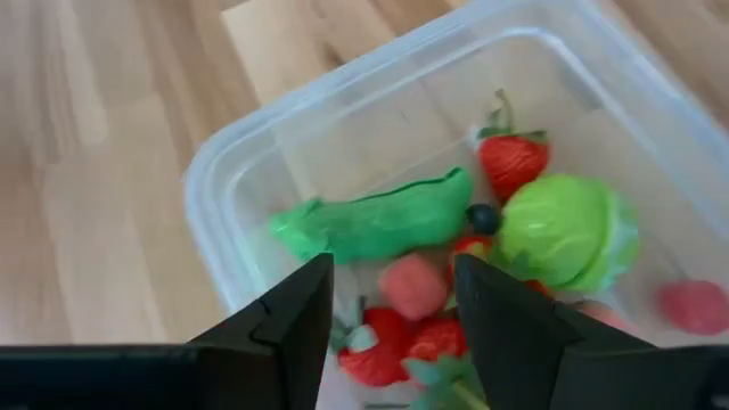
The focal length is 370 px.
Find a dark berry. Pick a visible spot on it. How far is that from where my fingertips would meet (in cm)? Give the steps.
Where the fingertips would meet: pixel (401, 273), depth ≈ 11.0 cm
Dark berry: pixel (482, 214), depth ≈ 15.6 cm
Ahead = object depth - fingertip depth = 15.6 - 11.0 = 4.6 cm
Right of the fingertips ≈ 3.8 cm
Down from the fingertips ≈ -1.7 cm
Distance = sqrt(ahead^2 + right^2 + down^2) = sqrt(4.6^2 + 3.8^2 + (-1.7)^2) = 6.2 cm
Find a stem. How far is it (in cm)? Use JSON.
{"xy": [507, 106], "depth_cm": 20.7}
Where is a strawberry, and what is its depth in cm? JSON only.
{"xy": [513, 153], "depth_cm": 16.4}
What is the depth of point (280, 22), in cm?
23.5
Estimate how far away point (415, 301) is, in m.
0.15
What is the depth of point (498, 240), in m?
0.15
